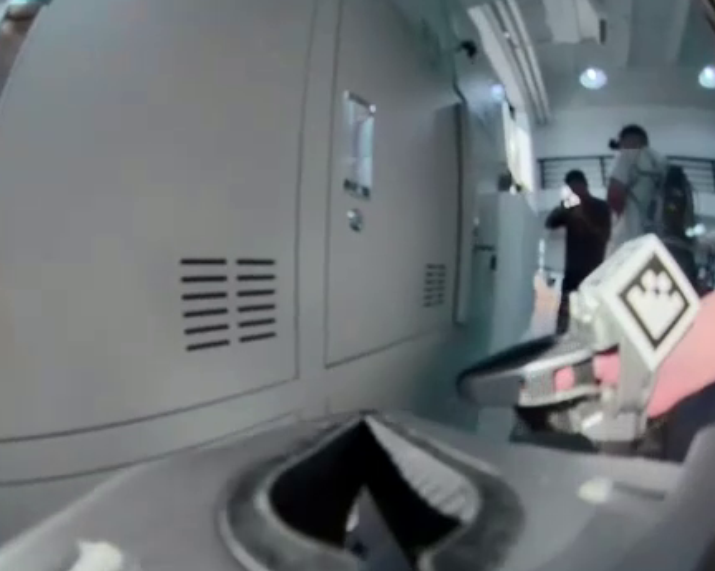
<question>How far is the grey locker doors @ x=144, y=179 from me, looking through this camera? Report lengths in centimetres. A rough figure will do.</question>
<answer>11 centimetres or so.</answer>
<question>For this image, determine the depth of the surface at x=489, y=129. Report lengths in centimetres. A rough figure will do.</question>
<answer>Roughly 55 centimetres from the viewpoint.</answer>
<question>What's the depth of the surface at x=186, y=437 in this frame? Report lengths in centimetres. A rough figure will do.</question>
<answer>Estimated at 14 centimetres.</answer>
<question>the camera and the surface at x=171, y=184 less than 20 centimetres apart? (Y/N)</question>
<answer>Y</answer>
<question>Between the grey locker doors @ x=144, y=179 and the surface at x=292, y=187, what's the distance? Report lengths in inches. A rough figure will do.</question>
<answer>That's roughly 4 inches.</answer>
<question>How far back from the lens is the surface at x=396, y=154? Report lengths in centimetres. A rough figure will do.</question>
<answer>It's 28 centimetres away.</answer>
